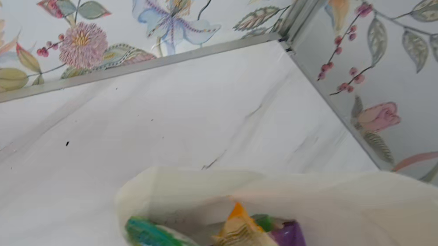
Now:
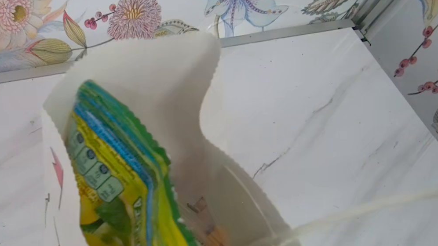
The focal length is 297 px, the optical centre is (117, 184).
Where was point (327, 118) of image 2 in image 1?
[258, 121]
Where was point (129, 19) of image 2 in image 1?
[78, 46]
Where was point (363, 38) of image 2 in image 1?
[288, 49]
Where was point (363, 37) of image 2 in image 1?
[289, 48]
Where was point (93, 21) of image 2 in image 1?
[45, 50]
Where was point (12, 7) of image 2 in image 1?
out of view
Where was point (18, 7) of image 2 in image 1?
out of view
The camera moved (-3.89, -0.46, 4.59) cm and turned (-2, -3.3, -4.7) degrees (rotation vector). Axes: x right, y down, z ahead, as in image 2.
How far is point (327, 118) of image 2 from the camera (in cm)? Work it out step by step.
Match in image 1: (258, 121)
Lens distortion: small, but non-square pixels can throw off triangulation
Estimated depth ≈ 46.2 cm
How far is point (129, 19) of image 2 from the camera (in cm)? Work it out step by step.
Match in image 1: (78, 46)
Lens distortion: small, but non-square pixels can throw off triangulation
Estimated depth ≈ 48.1 cm
